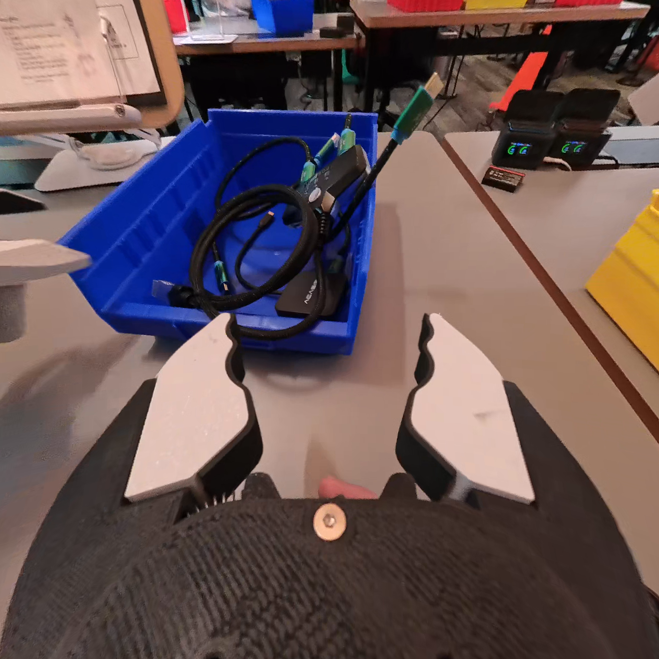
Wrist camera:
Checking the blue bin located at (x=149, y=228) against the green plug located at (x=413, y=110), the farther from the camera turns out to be the blue bin.
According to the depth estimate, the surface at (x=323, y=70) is 52.5 inches from the camera.
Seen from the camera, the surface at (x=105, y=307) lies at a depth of 8.6 inches.
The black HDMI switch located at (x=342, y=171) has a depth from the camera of 9.3 inches.
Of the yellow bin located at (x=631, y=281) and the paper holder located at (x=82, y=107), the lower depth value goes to the yellow bin.
